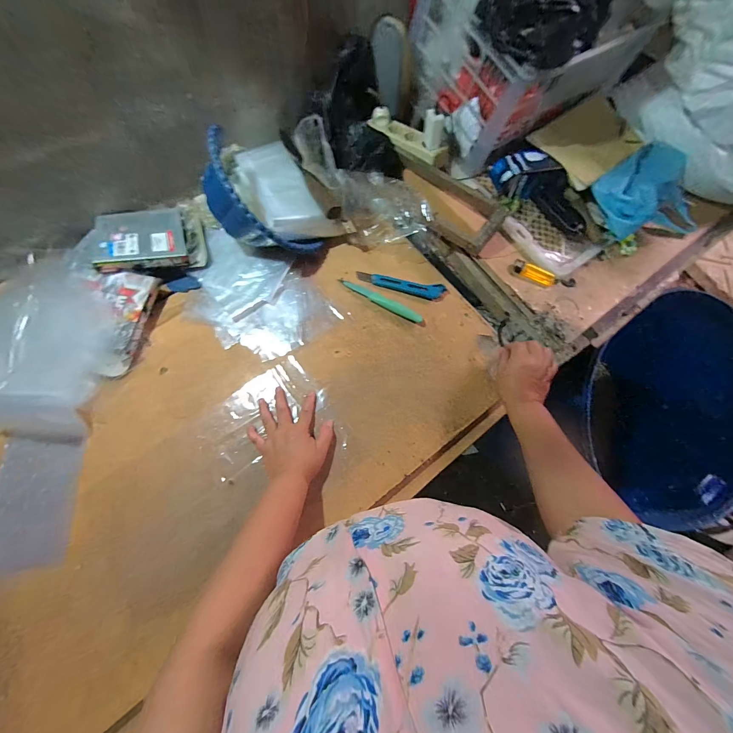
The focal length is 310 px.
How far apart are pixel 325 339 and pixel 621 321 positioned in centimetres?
61.3

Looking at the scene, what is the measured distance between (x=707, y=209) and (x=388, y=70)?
2.566 ft

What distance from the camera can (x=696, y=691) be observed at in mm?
146

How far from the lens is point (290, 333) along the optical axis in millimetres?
557

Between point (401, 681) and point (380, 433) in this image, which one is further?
point (380, 433)

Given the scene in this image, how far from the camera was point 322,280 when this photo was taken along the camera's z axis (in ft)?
1.93

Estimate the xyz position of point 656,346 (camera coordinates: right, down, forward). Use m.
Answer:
(0.889, -0.062, 0.955)

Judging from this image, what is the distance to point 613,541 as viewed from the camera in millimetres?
281

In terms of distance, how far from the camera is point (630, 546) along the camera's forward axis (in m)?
0.27

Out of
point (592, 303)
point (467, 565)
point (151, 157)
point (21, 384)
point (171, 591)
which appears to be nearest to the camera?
point (467, 565)

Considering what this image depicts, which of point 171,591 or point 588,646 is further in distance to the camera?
point 171,591

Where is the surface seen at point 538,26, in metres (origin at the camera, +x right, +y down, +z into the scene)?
(0.236, -0.467, 0.429)

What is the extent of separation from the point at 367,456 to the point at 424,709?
327mm

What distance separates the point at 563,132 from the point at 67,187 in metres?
0.93

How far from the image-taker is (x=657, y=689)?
0.15 metres

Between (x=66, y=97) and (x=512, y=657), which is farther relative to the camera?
(x=66, y=97)

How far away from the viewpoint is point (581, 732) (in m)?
0.15

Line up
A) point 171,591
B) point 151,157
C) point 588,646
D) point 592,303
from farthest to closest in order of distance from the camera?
point 592,303 → point 151,157 → point 171,591 → point 588,646

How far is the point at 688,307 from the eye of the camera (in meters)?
0.85

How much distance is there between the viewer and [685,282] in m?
1.67

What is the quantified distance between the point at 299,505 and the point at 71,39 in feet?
2.14

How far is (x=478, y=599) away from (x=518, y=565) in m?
0.04

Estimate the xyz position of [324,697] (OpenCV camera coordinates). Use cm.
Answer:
(-2.4, 18.7, 17.6)
